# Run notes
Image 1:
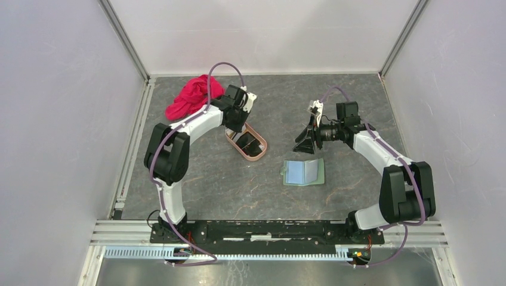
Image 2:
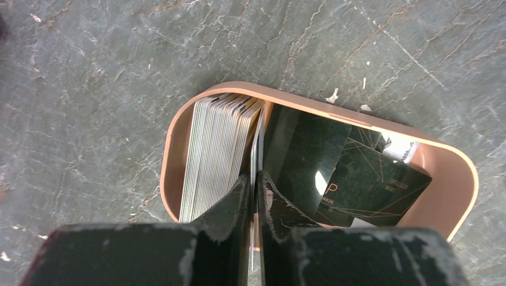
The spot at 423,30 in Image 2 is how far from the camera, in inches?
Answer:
6.4 inches.
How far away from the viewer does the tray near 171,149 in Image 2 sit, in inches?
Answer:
6.6 inches.
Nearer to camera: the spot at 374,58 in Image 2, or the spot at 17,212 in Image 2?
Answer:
The spot at 374,58 in Image 2.
